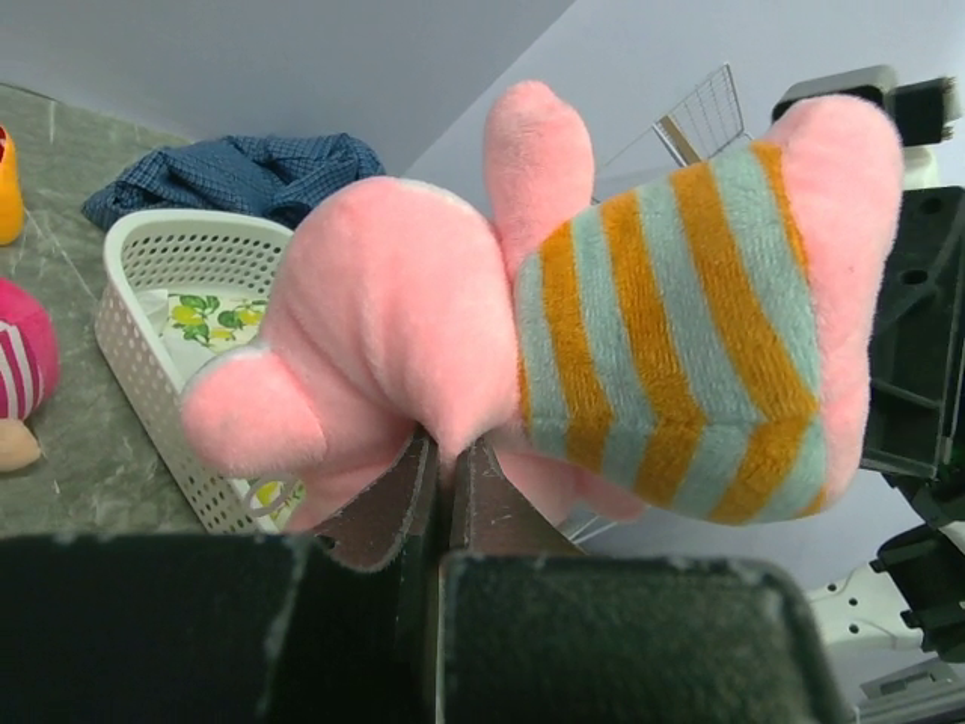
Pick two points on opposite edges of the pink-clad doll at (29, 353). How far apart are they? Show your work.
Physical size ≈ 10.3 cm
Edges: (29, 294), (29, 463)
Apparent size = 463 − 294 = 169 px
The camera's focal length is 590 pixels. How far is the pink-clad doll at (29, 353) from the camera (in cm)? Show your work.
Depth = focal length × physical size ÷ apparent size = 590 × 10.3 ÷ 169 = 36.0 cm
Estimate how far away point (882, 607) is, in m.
0.490
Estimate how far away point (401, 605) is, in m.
0.056
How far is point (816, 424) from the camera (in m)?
0.115
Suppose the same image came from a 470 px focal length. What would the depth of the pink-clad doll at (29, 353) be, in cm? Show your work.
Depth = focal length × physical size ÷ apparent size = 470 × 10.3 ÷ 169 = 28.6 cm
